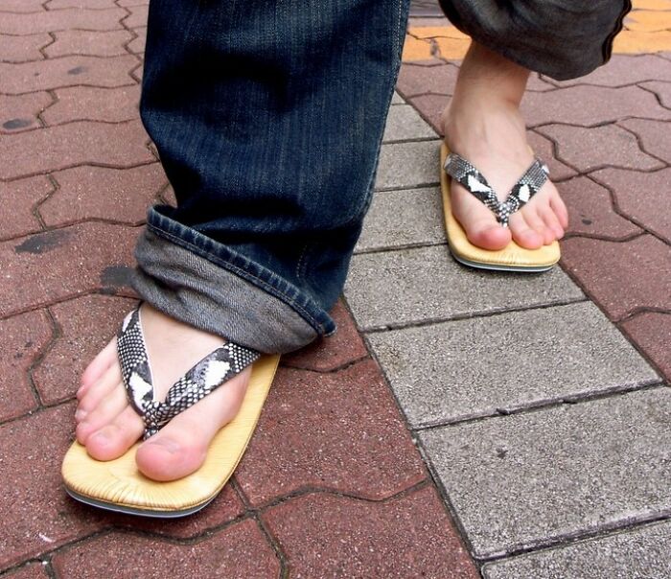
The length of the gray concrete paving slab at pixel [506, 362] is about 7.1 inches.
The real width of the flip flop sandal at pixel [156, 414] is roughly 4.1 inches.
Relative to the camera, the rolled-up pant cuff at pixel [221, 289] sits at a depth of 26.6 inches.
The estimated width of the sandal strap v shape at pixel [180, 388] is 3.4 inches.
